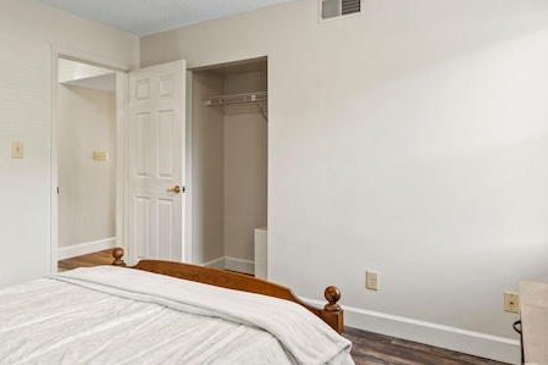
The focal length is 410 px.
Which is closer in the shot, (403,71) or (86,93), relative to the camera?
(403,71)

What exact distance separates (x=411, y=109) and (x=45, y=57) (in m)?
2.82

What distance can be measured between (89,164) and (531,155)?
4.81 metres

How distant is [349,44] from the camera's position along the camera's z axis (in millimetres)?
2934

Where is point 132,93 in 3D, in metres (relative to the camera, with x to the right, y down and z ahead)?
(-1.37, -0.86, 3.92)

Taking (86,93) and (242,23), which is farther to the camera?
(86,93)

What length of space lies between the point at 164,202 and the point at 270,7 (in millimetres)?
1898

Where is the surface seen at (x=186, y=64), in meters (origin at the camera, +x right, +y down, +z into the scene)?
(-0.79, -1.07, 3.65)

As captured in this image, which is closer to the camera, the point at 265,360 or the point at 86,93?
the point at 265,360

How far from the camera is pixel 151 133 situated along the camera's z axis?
3.78 metres

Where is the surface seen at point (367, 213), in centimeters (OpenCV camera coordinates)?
(65, 21, 291)

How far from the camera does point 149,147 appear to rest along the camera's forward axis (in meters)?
3.80

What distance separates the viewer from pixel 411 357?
255cm

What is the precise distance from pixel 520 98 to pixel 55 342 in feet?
8.49

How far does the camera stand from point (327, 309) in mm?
1645

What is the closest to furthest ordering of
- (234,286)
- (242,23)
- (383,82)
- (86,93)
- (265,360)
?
(265,360) < (234,286) < (383,82) < (242,23) < (86,93)

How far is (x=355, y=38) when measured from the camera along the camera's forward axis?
2913mm

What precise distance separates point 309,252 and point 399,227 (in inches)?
27.9

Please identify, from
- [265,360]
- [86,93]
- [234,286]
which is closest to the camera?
[265,360]

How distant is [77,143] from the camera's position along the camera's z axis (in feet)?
16.8

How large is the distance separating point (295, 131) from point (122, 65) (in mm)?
1914

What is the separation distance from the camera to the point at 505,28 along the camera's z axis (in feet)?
8.03

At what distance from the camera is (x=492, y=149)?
2505 millimetres
